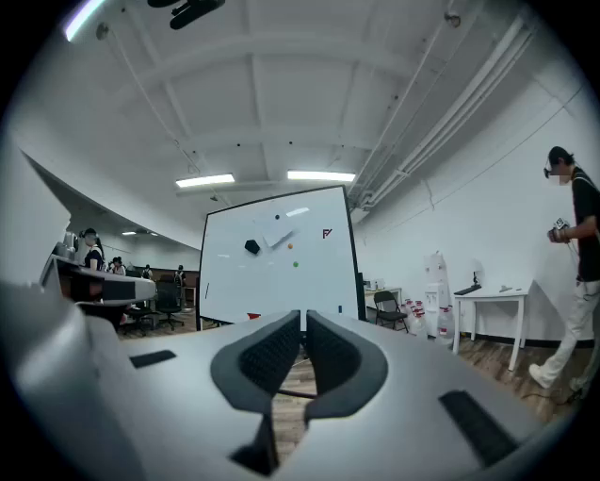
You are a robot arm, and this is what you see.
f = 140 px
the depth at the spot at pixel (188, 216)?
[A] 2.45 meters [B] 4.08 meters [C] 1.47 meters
[B] 4.08 meters
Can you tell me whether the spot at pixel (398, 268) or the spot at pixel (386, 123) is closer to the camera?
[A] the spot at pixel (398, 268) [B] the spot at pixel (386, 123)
[B] the spot at pixel (386, 123)
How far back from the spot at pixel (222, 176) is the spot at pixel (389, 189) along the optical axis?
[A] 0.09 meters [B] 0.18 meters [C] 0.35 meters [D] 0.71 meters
[C] 0.35 meters
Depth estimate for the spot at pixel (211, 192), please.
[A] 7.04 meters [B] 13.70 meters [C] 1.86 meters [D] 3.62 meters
[D] 3.62 meters
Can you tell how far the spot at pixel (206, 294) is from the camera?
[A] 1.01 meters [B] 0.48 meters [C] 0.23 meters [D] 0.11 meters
[A] 1.01 meters
